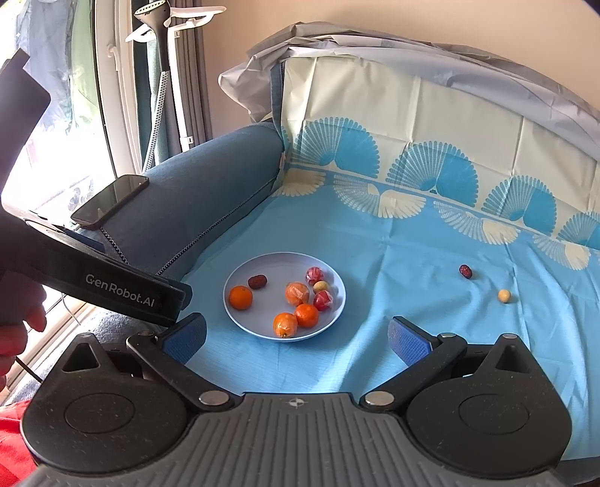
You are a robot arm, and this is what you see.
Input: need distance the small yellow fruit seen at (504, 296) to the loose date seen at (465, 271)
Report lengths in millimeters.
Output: 102 mm
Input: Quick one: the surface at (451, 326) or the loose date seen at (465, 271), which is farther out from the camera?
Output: The loose date seen at (465, 271)
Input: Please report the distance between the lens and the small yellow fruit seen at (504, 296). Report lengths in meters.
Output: 0.435 m
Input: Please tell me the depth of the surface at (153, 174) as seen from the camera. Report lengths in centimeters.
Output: 50.2 cm
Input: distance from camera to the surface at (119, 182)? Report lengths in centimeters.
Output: 45.2 cm
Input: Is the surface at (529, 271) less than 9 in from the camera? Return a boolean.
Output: False
